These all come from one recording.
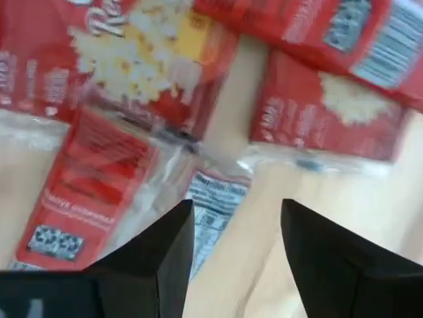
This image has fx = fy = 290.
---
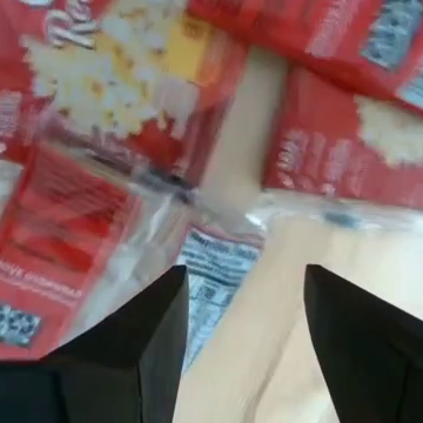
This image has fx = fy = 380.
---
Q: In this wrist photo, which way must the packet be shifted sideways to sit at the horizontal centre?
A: left
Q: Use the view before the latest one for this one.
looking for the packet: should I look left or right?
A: right
